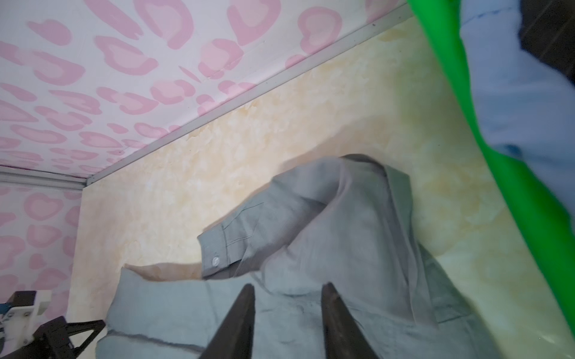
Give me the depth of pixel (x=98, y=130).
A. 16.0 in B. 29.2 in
A
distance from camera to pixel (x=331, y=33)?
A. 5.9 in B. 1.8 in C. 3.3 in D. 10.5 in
D
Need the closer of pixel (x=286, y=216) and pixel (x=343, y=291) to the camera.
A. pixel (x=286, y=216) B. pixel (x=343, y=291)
B
